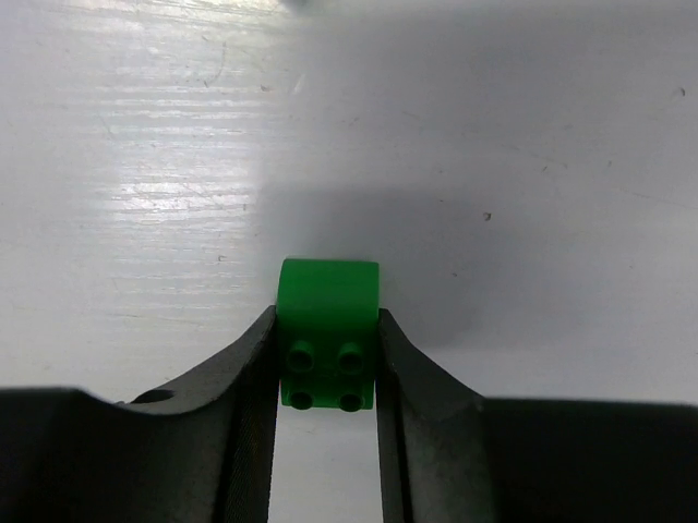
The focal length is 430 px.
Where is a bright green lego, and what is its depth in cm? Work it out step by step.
Pixel: (328, 296)
Opposite edges: (325, 406), (329, 260)
Apparent size = √((329 - 325)² + (406 - 260)²) = 146 px
True size ≈ 4.6 cm
Depth = focal length × true size / apparent size = 430 × 4.6 / 146 = 13.5 cm
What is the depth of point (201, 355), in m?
0.158
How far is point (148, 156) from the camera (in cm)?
12.5
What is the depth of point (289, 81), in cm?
11.8
